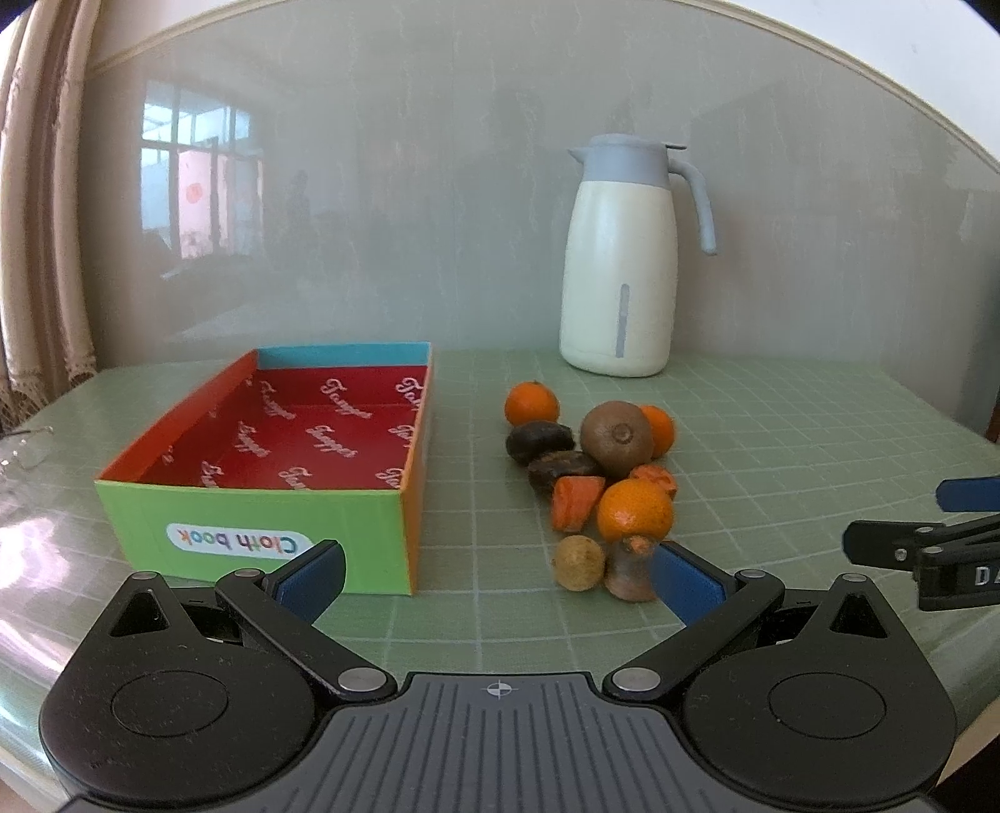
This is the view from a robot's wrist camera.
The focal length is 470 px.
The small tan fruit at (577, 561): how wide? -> 0.025 metres
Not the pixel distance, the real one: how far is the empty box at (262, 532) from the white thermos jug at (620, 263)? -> 0.407 metres
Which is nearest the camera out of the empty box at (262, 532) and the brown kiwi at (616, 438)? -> the empty box
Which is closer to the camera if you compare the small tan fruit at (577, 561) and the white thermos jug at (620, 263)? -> the small tan fruit
